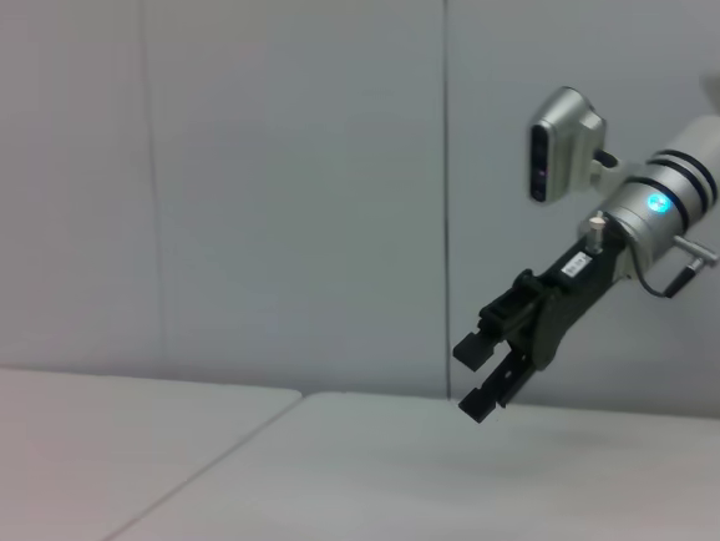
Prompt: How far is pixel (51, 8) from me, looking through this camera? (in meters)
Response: Around 0.977 m.

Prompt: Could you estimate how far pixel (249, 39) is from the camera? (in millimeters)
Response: Around 913 mm.

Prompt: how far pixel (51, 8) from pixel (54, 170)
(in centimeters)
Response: Around 20.8 cm.

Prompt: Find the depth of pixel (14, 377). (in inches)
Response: Around 39.9 in.

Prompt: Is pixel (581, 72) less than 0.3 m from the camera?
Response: No.

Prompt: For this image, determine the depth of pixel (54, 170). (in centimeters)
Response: Around 100.9 cm.

